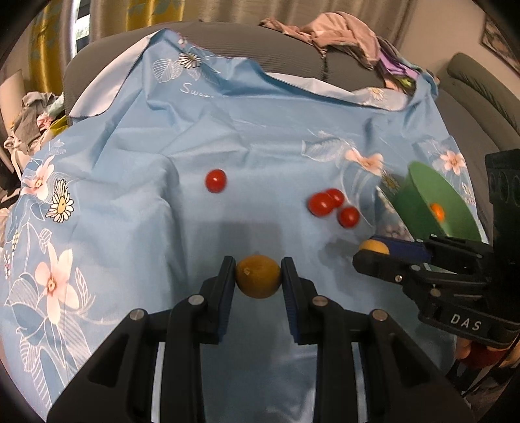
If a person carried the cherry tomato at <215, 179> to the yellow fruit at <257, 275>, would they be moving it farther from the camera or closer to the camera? Closer
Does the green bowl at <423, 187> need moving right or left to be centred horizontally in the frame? Left
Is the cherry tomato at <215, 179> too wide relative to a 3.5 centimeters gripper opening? Nope
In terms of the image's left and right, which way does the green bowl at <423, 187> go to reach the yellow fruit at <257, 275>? Left
